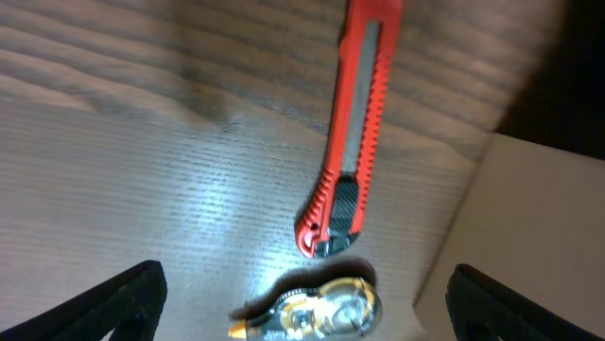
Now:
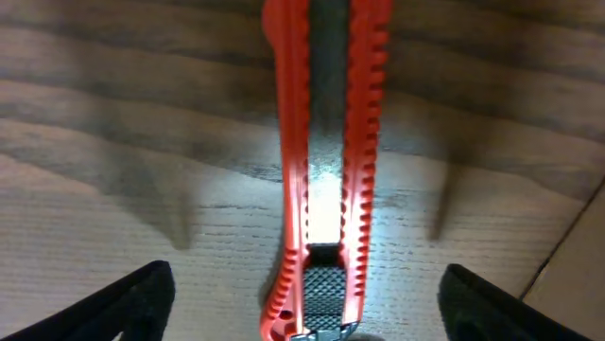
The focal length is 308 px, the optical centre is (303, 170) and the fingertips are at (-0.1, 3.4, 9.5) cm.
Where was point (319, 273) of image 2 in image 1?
[345, 186]
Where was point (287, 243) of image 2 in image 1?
[326, 169]
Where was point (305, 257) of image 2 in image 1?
[337, 178]
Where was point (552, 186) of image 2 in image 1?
[461, 152]
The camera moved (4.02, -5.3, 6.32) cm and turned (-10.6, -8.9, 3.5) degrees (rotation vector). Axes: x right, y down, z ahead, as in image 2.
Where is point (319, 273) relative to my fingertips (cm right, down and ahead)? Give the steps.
Match in image 1: (345, 186)
Lens distortion: small
Corrected for the turn = (345, 186) rotated by (10.6, 8.9, -3.5) degrees = (395, 124)
Shift in y = 124 − 273 = -149 px
Pixels from centre = 124 − 170 = -46 px
Depth = (focal length × move down − pixels from centre × move ahead) ÷ shift = (308 × (-5.3) − (-46) × 6.32) ÷ (-149) = (-1632.4 − (-290.72)) ÷ (-149) = -1341.68 ÷ (-149) = 9.0 cm
Right of the camera = (x − centre x) × depth ÷ focal length = (319 − 303) × 9.0 ÷ 308 = 0.5 cm
Down from the camera = (y − centre y) × depth ÷ focal length = (273 − 170) × 9.0 ÷ 308 = 3.0 cm
Offset = (right, down, depth) − fingertips = (0.5, 3.0, 9.0) − (-0.1, 3.4, 9.5) = (0.6, -0.4, -0.5) cm
Between the fingers? yes
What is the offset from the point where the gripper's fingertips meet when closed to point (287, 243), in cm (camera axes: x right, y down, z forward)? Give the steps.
Match in image 1: (326, 169)
Lens distortion: small
Corrected for the turn = (326, 169) rotated by (10.6, 8.9, -3.5) degrees = (374, 108)
Shift in y = 108 − 243 = -135 px
Pixels from centre = 108 − 170 = -62 px
Depth = (focal length × move down − pixels from centre × move ahead) ÷ shift = (308 × (-5.3) − (-62) × 6.32) ÷ (-135) = (-1632.4 − (-391.84)) ÷ (-135) = -1240.56 ÷ (-135) = 9.2 cm
Right of the camera = (x − centre x) × depth ÷ focal length = (287 − 303) × 9.2 ÷ 308 = -0.5 cm
Down from the camera = (y − centre y) × depth ÷ focal length = (243 − 170) × 9.2 ÷ 308 = 2.2 cm
Offset = (right, down, depth) − fingertips = (-0.5, 2.2, 9.2) − (-0.1, 3.4, 9.5) = (-0.4, -1.2, -0.3) cm
Between the fingers? maybe
